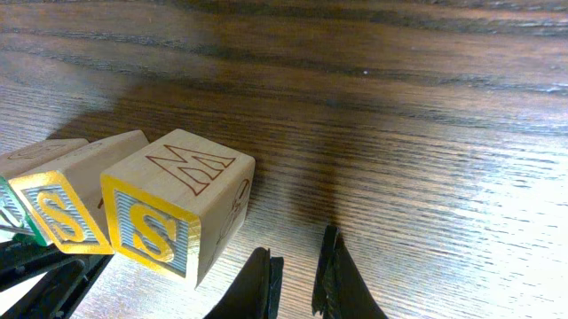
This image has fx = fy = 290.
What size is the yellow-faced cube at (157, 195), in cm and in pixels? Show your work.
Actual size ~ 4.2 cm
Edges: (102, 174), (239, 227)
Apparent size = sqrt((239 - 102)**2 + (227 - 174)**2) = 147 px
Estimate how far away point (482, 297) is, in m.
0.08
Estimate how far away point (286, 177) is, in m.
0.09
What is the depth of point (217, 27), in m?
0.08
